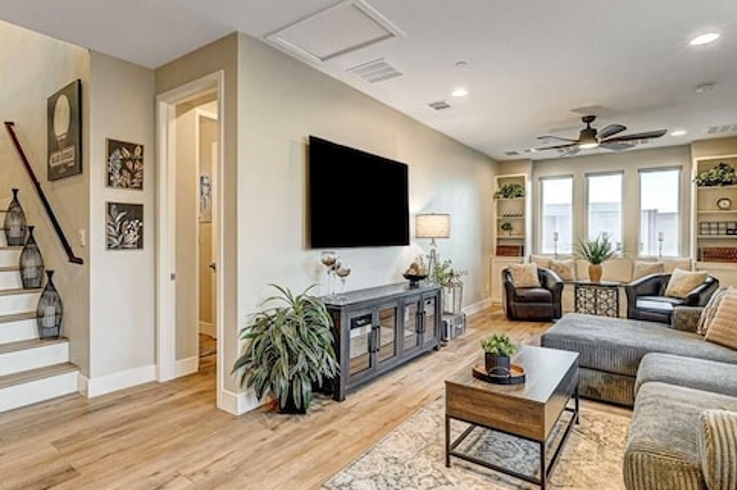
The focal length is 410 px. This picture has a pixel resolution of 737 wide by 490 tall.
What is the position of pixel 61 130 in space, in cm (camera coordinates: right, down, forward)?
(-263, -98, 340)

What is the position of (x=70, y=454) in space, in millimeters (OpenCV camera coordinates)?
(-1734, 1214, 2347)

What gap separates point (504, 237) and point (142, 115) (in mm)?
6375

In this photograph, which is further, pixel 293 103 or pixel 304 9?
pixel 293 103

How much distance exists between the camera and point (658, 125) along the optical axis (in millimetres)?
5404

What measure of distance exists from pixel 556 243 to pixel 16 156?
7897mm

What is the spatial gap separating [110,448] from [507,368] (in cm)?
237

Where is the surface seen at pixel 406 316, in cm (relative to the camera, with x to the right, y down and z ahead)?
(36, 69, 402)

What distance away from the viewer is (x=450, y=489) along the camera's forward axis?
2107 mm

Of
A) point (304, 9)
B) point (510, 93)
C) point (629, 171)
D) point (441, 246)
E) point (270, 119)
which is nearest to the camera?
point (304, 9)

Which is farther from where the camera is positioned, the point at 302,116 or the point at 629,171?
the point at 629,171

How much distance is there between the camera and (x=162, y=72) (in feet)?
11.4

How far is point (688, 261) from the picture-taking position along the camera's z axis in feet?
20.8

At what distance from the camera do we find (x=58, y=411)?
2895mm

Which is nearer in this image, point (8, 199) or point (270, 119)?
point (270, 119)

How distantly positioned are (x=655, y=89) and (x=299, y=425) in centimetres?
443

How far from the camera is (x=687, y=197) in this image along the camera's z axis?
21.5 feet

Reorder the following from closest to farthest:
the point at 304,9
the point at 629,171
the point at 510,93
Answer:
the point at 304,9 < the point at 510,93 < the point at 629,171

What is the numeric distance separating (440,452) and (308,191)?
2201 millimetres

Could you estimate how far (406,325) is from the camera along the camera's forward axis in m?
4.03

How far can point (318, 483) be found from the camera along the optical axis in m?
2.15

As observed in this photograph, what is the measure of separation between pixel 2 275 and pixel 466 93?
15.3 ft

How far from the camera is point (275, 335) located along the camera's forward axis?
2845 millimetres
